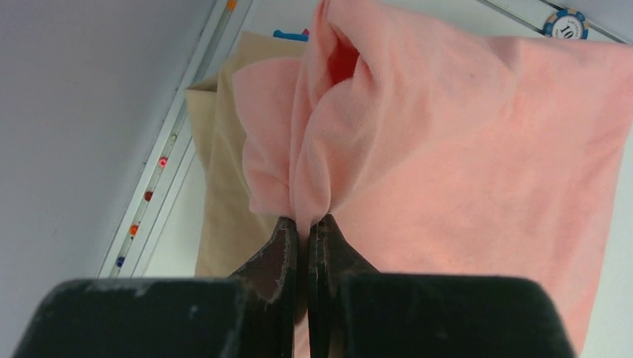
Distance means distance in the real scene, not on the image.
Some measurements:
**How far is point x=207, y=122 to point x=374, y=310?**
0.238 m.

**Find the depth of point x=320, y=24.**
0.135 m.

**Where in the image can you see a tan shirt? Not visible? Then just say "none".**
x=221, y=191

